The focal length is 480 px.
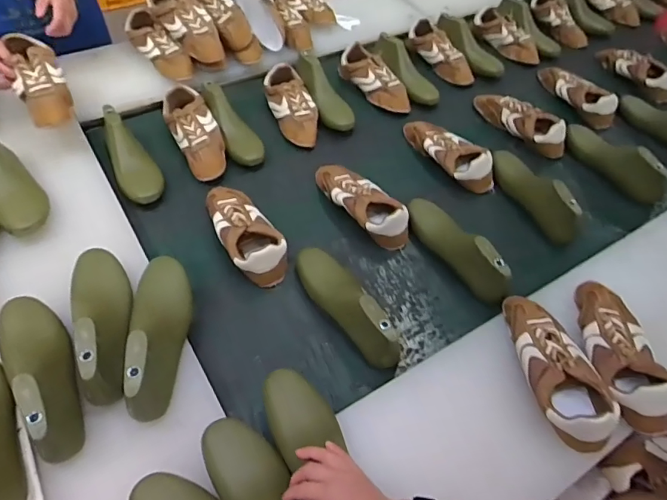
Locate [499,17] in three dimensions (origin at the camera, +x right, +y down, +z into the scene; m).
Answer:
(0.490, -0.685, 1.410)

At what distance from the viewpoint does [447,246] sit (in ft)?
2.916

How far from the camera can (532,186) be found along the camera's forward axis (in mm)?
976

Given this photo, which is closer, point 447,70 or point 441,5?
point 447,70

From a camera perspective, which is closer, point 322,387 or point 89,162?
point 322,387

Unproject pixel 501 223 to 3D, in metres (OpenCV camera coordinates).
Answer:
(0.365, -0.058, 1.039)

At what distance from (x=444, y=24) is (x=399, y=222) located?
763mm

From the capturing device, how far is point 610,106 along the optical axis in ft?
3.945

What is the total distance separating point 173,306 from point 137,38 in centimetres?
76.1

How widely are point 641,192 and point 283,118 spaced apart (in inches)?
32.69

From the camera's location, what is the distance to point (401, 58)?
4.090ft

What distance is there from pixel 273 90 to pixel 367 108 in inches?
9.64

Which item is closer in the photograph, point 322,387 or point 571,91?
point 322,387

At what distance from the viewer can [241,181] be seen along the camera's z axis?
3.303 feet

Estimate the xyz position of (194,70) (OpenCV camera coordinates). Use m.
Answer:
(-0.332, -0.427, 1.143)

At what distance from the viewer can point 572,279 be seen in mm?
1018

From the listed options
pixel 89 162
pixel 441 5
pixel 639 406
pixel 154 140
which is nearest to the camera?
pixel 639 406

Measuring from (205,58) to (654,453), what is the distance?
124.0 cm

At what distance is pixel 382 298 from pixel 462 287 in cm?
14.9

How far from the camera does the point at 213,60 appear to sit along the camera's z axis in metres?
1.133

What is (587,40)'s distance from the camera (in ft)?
4.767

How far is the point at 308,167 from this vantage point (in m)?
1.063

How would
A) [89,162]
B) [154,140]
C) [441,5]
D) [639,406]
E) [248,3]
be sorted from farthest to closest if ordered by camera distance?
[441,5], [248,3], [154,140], [89,162], [639,406]
